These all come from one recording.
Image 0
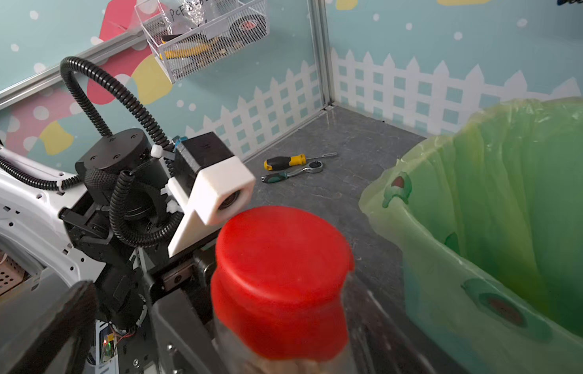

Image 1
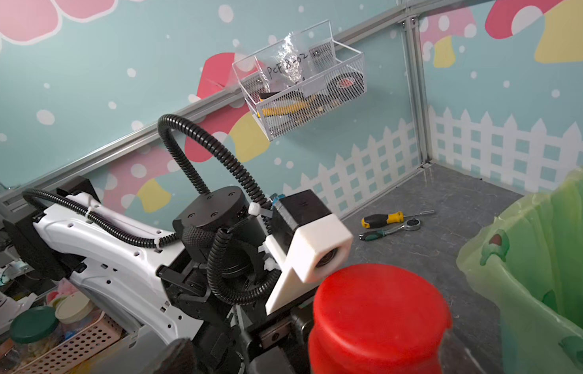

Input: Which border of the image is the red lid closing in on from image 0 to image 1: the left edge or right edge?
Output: right edge
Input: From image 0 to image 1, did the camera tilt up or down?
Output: up
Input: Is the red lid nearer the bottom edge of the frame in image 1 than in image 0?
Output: yes
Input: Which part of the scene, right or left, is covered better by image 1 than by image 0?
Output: left
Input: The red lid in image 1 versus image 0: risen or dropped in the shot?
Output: dropped
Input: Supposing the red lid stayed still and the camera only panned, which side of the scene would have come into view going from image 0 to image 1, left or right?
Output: left
